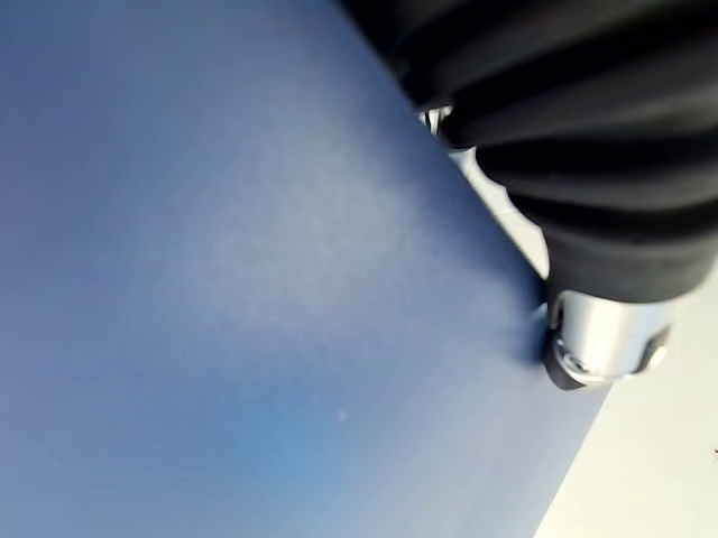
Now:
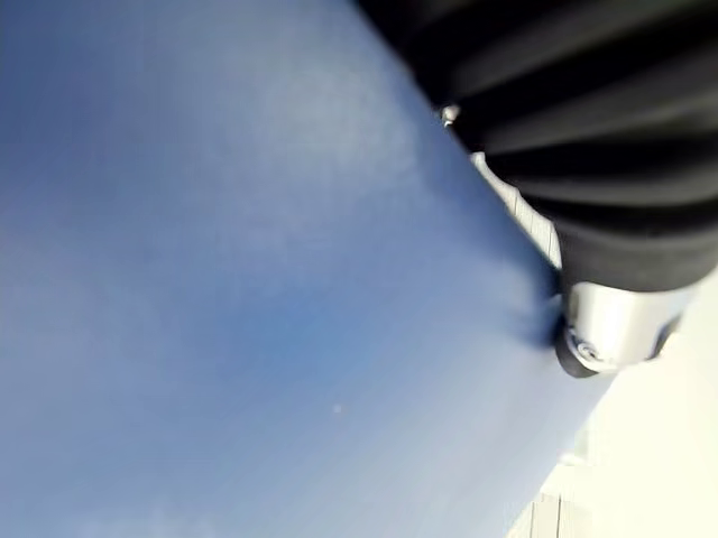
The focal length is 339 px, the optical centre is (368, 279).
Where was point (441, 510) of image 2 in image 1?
out of view
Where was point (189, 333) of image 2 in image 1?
out of view
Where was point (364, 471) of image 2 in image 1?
out of view
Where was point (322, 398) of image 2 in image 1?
out of view
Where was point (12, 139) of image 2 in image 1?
out of view
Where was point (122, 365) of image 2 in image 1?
out of view
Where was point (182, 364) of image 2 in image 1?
out of view
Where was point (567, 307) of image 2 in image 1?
on the gripper
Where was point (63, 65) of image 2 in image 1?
out of view
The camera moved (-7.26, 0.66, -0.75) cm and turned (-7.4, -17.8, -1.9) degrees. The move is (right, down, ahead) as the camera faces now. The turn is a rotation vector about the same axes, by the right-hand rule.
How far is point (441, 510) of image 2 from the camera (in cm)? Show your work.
In image 1: out of view, so can't triangulate
Depth by eye ≈ 11.6 cm
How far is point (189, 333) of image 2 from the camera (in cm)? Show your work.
In image 1: out of view, so can't triangulate
Depth by eye ≈ 4.6 cm
